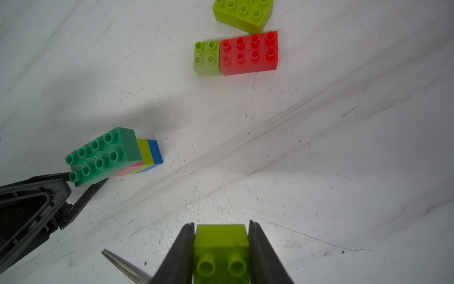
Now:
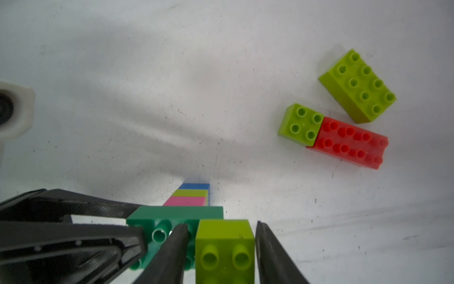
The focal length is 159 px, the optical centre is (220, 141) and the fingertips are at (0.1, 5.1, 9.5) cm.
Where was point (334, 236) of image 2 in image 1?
[273, 139]
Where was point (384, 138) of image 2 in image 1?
[272, 32]
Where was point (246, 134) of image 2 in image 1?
[176, 86]
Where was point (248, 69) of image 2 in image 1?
[165, 40]
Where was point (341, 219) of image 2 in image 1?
[274, 122]
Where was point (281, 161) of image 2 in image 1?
[208, 94]
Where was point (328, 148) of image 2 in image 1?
[227, 62]
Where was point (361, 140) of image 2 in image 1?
[252, 44]
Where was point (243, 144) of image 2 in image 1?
[176, 95]
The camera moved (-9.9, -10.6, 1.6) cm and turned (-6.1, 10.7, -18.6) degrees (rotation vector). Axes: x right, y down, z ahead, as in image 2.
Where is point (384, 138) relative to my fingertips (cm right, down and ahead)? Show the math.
Match in image 1: (272, 32)
Lens distortion: small
Without the rotation = (272, 32) rotated by (6.1, -10.7, 18.6) degrees = (278, 32)
Shift in x = 278 − 384 = -106 px
Pixels from centre = 278 − 220 = 58 px
Depth = (focal length × move right − pixels from centre × move ahead) ÷ shift = (159 × (-9.9) − 58 × 1.6) ÷ (-106) = (-1574.1 − 92.8) ÷ (-106) = -1666.9 ÷ (-106) = 15.7 cm
Right of the camera = (x − centre x) × depth ÷ focal length = (384 − 220) × 15.7 ÷ 159 = 16.2 cm
Down from the camera = (y − centre y) × depth ÷ focal length = (138 − 141) × 15.7 ÷ 159 = -0.3 cm
From the fingertips = (right, down, depth) − fingertips = (16.2, -0.3, 15.7) − (0.1, 5.1, 9.5) = (16.1, -5.4, 6.2) cm
Between the fingers? no
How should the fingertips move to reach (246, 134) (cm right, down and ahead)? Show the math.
Match in image 1: (176, 86)
Lens distortion: small
Without the rotation = (176, 86) rotated by (6.1, -10.7, 18.6) degrees = (165, 44)
Shift in y = 44 − 134 = -90 px
Pixels from centre = 44 − 141 = -97 px
Depth = (focal length × move down − pixels from centre × move ahead) ÷ shift = (159 × (-10.6) − (-97) × 1.6) ÷ (-90) = (-1685.4 − (-155.2)) ÷ (-90) = -1530.2 ÷ (-90) = 17.0 cm
Right of the camera = (x − centre x) × depth ÷ focal length = (246 − 220) × 17.0 ÷ 159 = 2.8 cm
Down from the camera = (y − centre y) × depth ÷ focal length = (134 − 141) × 17.0 ÷ 159 = -0.7 cm
From the fingertips = (right, down, depth) − fingertips = (2.8, -0.7, 17.0) − (0.1, 5.1, 9.5) = (2.7, -5.8, 7.5) cm
Between the fingers? no
